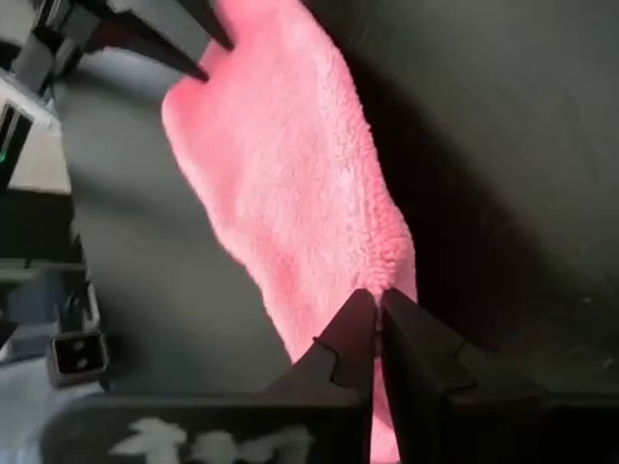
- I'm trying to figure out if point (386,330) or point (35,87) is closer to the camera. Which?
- point (386,330)
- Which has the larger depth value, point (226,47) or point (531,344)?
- point (226,47)
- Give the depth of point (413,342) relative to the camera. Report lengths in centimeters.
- about 7.3 centimetres
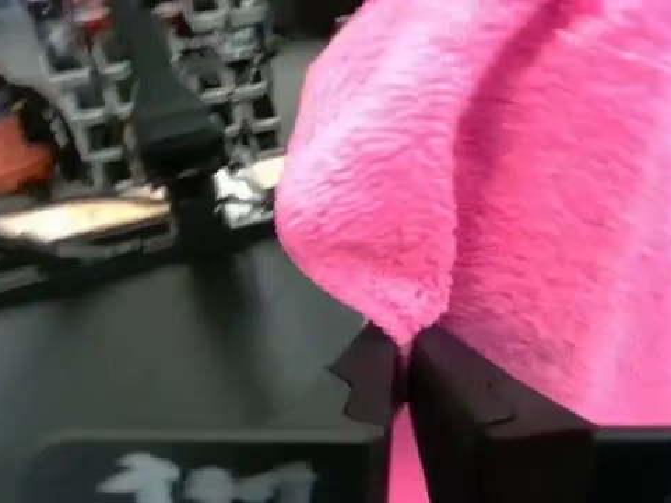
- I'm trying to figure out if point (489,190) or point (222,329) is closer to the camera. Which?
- point (489,190)
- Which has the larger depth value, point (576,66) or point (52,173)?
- point (52,173)
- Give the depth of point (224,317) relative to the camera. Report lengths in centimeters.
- about 42.6 centimetres
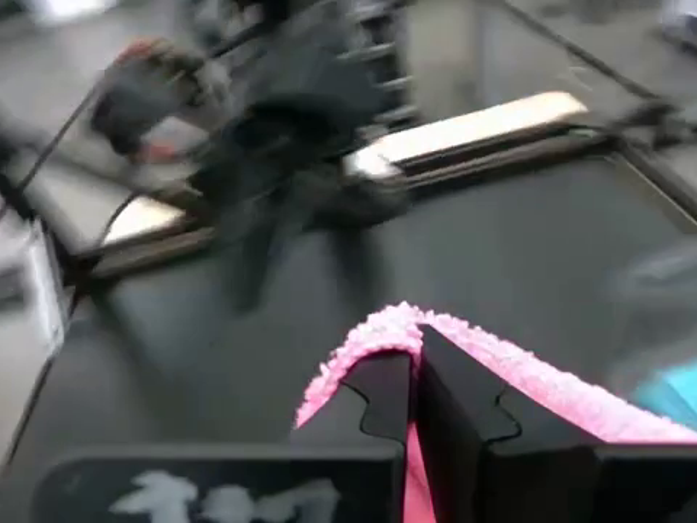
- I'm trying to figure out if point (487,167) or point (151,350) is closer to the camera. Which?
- point (151,350)
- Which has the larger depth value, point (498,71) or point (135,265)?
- point (498,71)
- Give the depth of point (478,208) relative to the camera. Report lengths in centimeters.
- about 58.5 centimetres
